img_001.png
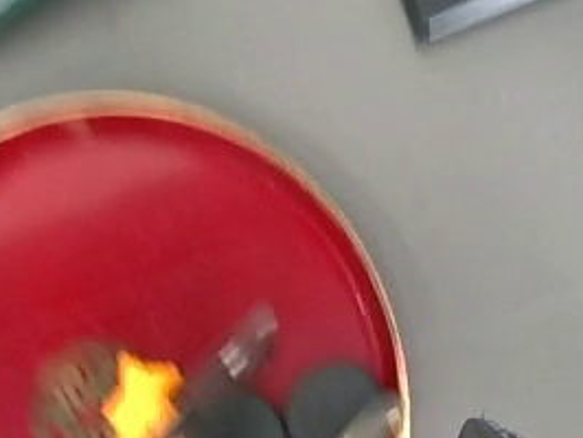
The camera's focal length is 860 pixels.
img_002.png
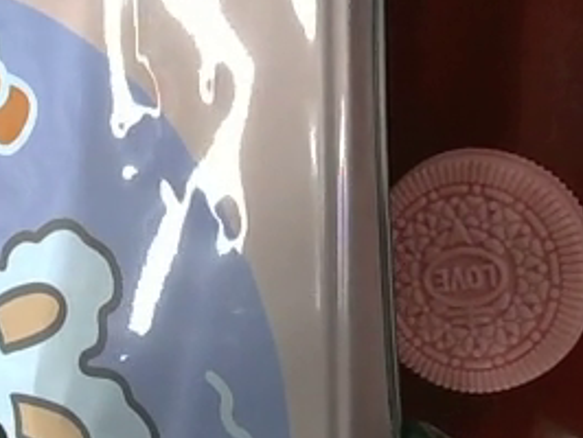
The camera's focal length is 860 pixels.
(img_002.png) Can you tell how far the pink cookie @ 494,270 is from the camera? Approx. 16 centimetres.
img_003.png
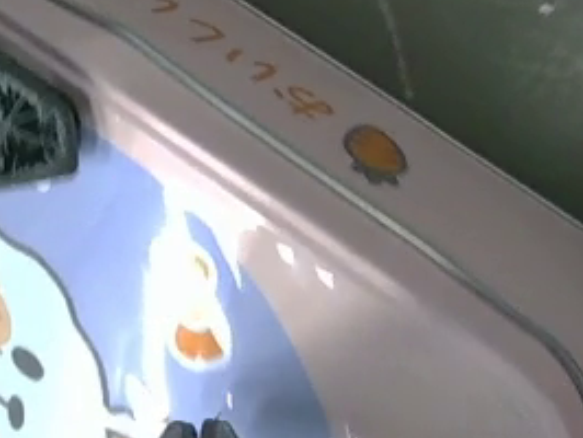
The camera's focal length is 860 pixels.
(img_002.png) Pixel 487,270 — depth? Approx. 16 centimetres.
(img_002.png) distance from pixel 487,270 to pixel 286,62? Approx. 6 centimetres.
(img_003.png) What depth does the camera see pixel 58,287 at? Approx. 16 centimetres.
